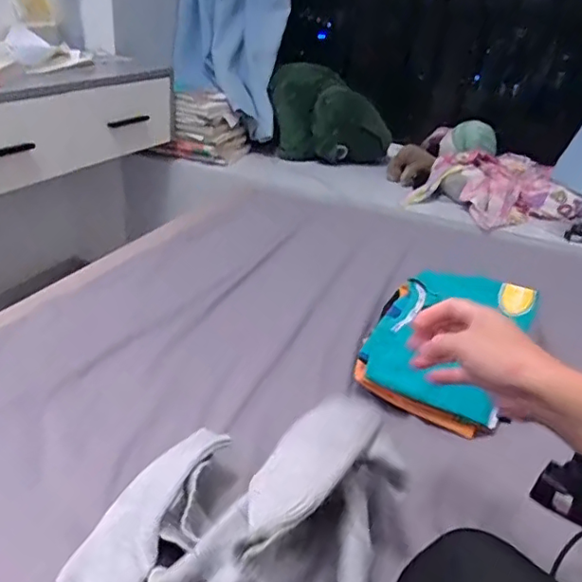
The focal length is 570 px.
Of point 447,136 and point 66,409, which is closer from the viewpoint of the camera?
point 66,409

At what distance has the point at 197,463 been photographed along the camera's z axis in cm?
59.5

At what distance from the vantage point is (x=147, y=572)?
1.690 feet

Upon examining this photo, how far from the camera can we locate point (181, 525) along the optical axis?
0.521 meters

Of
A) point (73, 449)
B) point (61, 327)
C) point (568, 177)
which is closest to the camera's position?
point (73, 449)

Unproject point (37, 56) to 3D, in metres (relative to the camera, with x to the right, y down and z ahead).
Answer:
(-0.595, -0.550, 1.328)

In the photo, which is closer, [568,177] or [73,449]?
[73,449]

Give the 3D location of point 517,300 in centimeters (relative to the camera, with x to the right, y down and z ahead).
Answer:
(35.8, 1.4, 89.6)

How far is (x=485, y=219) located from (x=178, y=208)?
879 mm

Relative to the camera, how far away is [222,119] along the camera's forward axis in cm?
158.2

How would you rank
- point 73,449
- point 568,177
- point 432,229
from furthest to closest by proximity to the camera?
point 568,177, point 432,229, point 73,449

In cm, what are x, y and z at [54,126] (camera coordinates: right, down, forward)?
(-53.8, -37.4, 128.8)

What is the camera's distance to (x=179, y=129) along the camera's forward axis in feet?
5.165

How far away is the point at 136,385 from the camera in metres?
0.808

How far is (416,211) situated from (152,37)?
3.090ft

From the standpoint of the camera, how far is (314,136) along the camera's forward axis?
1.694 meters

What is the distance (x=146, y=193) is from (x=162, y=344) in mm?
909

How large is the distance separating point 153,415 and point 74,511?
0.185m

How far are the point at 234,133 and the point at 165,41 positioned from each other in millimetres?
354

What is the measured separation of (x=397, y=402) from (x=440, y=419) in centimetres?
5.9

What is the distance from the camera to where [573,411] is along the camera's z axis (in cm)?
42.2

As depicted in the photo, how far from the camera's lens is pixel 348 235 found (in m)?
1.587

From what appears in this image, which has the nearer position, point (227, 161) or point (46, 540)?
point (46, 540)
